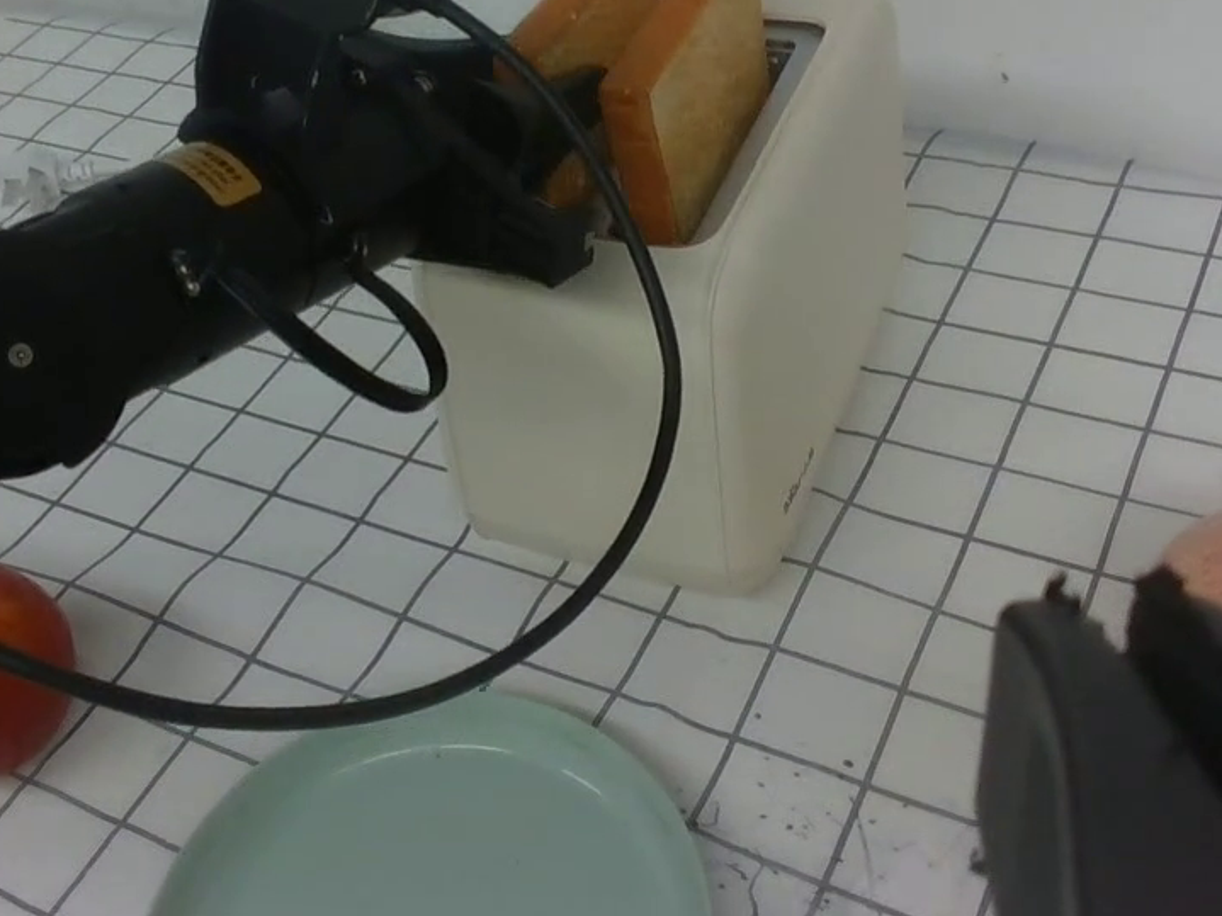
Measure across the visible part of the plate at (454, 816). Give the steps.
True span: about 16.5 cm
Edge pixels: (214, 808), (675, 808)
Span in pixels = 675 - 214 = 461 px
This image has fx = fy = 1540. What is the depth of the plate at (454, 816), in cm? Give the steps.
Depth = focal length * true span / span in pixels = 1540 * 16.5 / 461 = 55.1 cm
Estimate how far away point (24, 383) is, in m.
0.379
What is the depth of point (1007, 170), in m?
0.771
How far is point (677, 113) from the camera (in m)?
0.508
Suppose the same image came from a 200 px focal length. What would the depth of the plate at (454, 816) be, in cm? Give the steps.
Depth = focal length * true span / span in pixels = 200 * 16.5 / 461 = 7.2 cm
